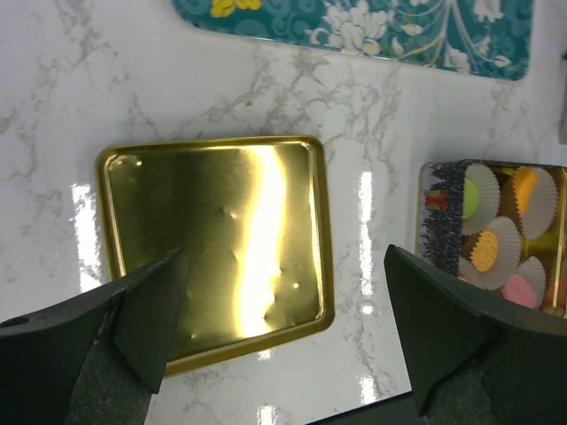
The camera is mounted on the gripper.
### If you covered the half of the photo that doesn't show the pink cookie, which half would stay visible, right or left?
right

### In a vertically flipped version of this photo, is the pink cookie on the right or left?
right

